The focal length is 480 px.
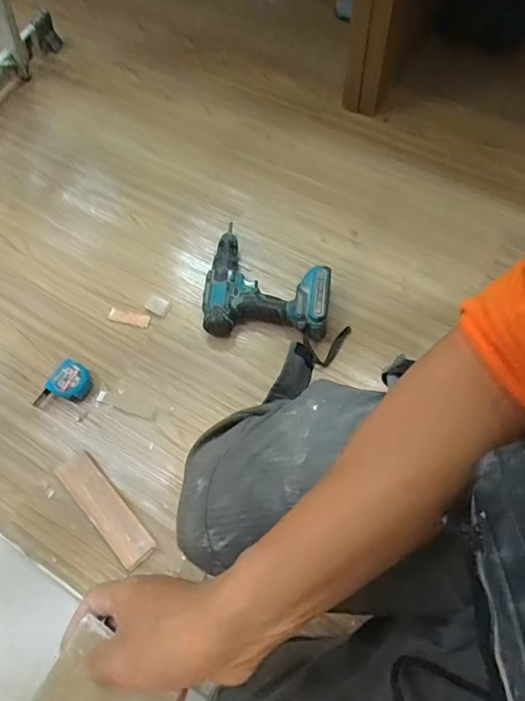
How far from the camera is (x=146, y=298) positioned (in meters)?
0.861

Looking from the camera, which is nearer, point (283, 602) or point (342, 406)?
point (283, 602)

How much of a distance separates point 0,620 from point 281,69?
3.788 feet

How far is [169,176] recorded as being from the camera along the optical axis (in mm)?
976

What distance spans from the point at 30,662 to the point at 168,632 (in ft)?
0.832

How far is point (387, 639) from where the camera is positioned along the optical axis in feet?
1.293

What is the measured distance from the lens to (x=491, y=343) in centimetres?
26.8

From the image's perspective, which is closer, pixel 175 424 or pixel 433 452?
pixel 433 452

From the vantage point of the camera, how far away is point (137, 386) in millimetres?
801

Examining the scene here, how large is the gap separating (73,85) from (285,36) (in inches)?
19.53

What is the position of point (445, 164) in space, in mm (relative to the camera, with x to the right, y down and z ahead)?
(356, -362, 932)

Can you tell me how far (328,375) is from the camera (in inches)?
31.04

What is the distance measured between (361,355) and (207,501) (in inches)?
19.87

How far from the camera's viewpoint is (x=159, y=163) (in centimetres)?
98.8

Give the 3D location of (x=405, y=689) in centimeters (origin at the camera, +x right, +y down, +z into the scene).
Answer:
(10.8, 25.5, 36.0)

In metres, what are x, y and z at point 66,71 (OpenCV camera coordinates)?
(-0.461, -0.654, 1.123)

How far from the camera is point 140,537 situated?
69.7 cm

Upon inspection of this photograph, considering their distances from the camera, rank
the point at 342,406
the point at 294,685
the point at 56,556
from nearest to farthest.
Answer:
the point at 342,406 < the point at 294,685 < the point at 56,556

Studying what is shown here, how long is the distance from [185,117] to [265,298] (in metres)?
0.510

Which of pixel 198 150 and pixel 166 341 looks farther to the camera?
pixel 198 150

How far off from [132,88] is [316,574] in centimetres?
113.0

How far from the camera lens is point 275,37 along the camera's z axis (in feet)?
3.390

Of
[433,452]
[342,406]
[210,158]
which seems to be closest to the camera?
[433,452]
